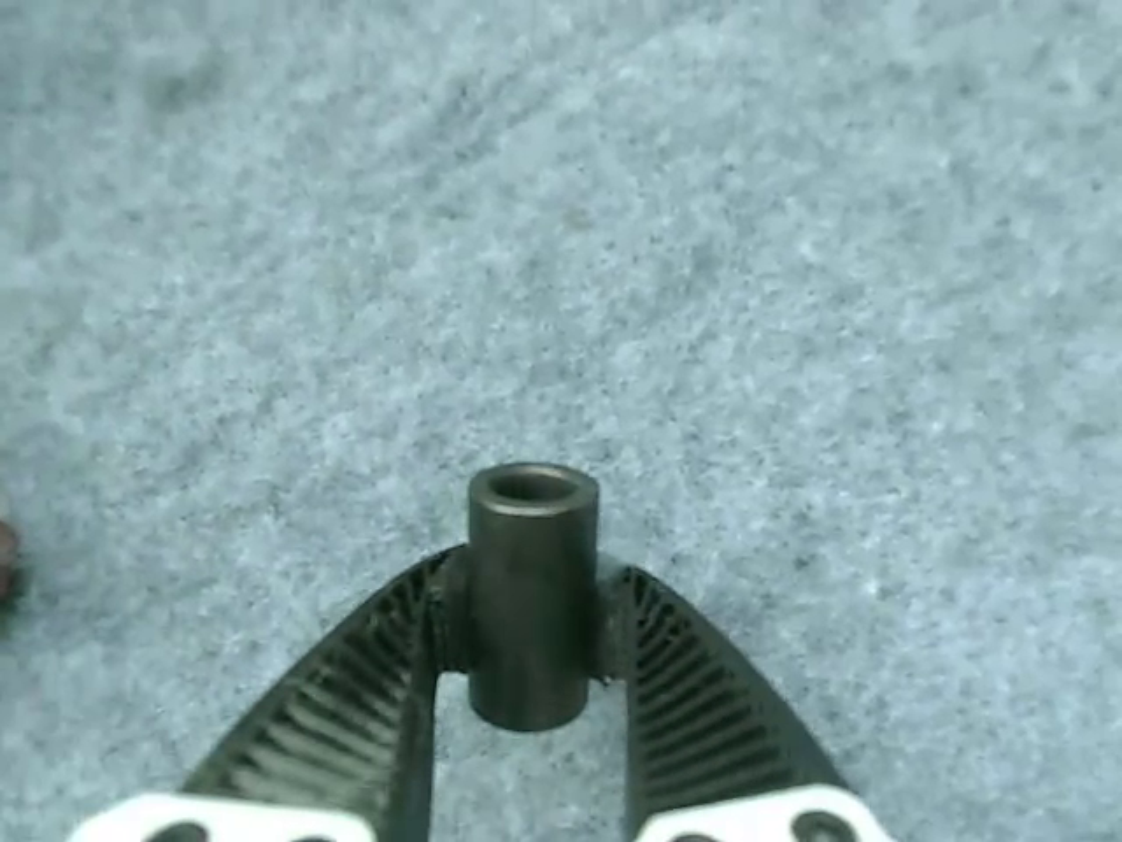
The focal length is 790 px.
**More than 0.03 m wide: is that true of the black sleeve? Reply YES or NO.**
NO

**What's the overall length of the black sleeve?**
about 0.039 m

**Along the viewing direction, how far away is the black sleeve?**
about 0.103 m

